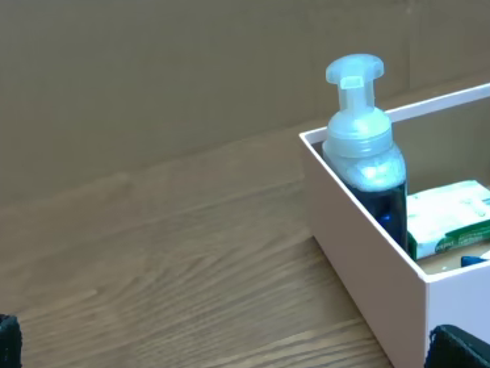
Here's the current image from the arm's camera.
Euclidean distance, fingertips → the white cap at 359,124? 21.5cm
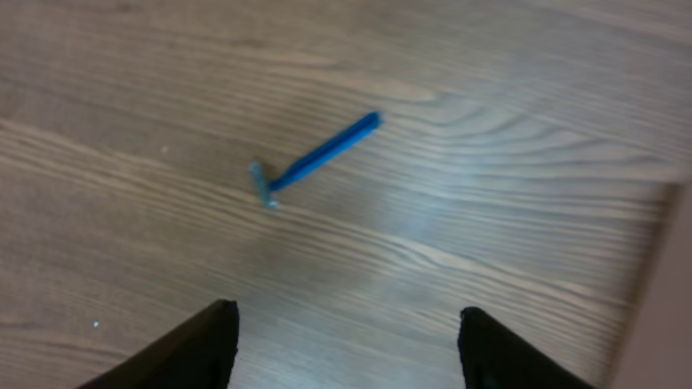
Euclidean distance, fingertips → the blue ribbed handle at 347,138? 20.3cm
